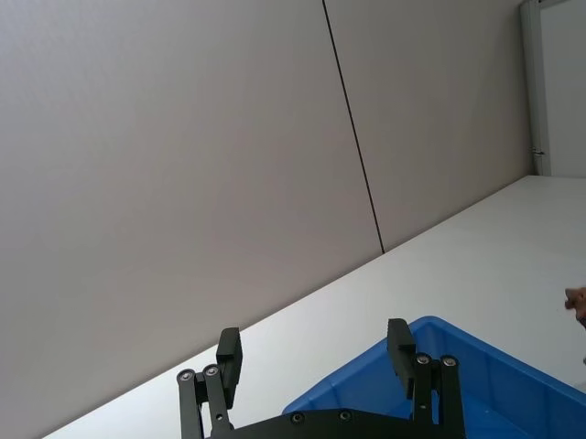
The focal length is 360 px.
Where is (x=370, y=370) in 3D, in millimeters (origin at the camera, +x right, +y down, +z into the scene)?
(67, 139, 318)

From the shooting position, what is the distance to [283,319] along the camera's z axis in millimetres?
538

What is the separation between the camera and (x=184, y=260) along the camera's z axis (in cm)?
49.7

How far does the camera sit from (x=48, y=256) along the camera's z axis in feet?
1.372

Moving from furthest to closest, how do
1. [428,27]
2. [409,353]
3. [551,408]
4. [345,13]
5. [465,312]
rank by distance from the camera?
[428,27] → [345,13] → [465,312] → [551,408] → [409,353]

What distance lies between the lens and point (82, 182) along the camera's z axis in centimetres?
42.7

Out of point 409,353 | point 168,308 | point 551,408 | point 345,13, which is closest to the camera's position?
point 409,353

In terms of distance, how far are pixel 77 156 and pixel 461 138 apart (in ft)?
2.100

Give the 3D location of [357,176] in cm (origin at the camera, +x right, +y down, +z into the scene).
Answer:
(10.6, -6.4, 60.9)

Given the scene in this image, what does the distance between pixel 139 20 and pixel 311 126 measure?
0.267m

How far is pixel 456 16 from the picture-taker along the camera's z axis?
0.633m

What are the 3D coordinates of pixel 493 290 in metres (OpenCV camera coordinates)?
(0.265, 0.101, 0.475)

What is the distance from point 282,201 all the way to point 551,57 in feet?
1.880

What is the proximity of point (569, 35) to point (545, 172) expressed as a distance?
0.863 feet

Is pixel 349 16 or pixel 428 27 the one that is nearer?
pixel 349 16

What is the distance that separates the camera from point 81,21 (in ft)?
1.334

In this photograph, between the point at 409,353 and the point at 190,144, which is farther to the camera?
the point at 190,144

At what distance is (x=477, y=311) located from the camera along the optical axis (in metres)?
0.447

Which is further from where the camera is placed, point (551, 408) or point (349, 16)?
point (349, 16)

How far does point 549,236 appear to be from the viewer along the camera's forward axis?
556mm

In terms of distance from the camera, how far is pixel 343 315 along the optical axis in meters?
0.511

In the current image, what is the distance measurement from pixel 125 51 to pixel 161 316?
34.3 centimetres

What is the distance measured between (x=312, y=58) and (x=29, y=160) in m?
0.393
